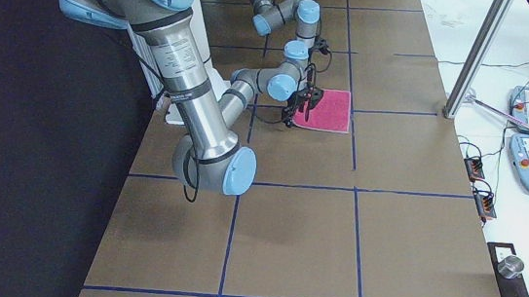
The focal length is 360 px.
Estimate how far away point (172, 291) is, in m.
1.03
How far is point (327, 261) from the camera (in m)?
1.08
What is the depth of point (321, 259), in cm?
108.7
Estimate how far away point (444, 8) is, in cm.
212.2
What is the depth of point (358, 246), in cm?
111.2
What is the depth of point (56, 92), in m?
0.97
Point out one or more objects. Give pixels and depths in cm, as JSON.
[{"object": "black metal plate", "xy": [514, 293], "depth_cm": 106.4}, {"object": "small metal cylinder weight", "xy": [512, 266], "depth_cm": 108.8}]
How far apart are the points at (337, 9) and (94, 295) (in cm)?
178.1
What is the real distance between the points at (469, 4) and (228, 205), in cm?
199.8
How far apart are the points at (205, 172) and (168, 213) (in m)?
0.41
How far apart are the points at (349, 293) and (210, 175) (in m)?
0.52
